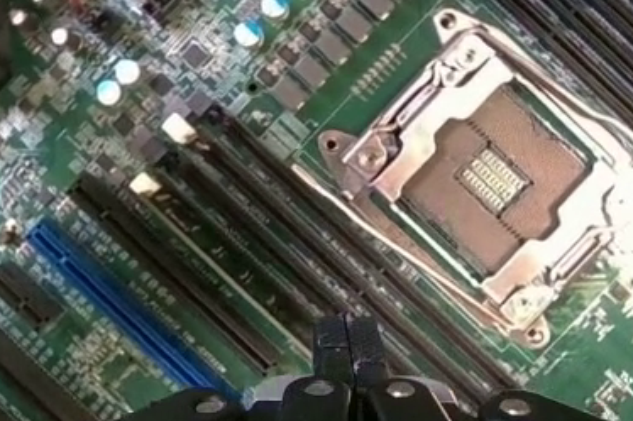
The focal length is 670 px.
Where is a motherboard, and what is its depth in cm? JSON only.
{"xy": [339, 87], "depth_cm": 22.2}
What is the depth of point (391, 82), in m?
0.222
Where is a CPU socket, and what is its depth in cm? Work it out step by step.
Position in the image: (505, 180)
Endpoints: (401, 95), (591, 260)
Apparent size = sqrt((591 - 401)**2 + (260 - 95)**2) = 252 px
Actual size ~ 8.2 cm
Depth = focal length * actual size / apparent size = 670 * 8.2 / 252 = 21.8 cm
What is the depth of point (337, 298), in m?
0.221
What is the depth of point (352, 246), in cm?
21.8
